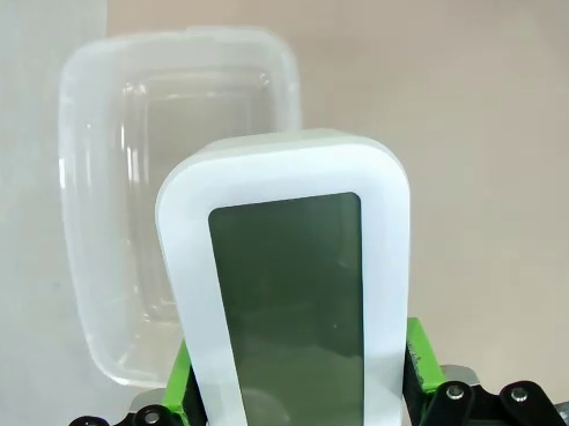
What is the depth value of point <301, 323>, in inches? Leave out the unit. 4.4
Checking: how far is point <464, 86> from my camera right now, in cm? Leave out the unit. 41.7
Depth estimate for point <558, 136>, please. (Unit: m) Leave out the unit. 0.425
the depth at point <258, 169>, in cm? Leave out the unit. 10.0
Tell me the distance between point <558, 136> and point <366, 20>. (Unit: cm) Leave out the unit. 26.8
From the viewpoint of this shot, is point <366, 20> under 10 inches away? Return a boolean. false
